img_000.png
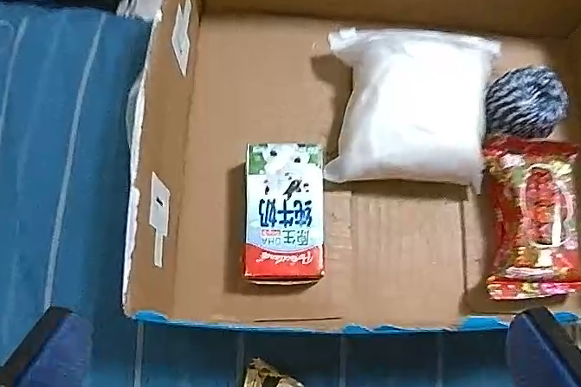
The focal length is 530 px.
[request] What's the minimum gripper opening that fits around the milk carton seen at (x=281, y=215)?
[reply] 48 millimetres
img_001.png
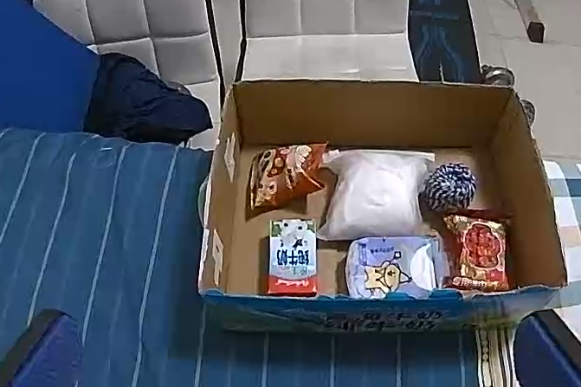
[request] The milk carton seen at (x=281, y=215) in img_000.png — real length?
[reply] 89 millimetres
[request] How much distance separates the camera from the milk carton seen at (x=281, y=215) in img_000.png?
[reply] 323 millimetres
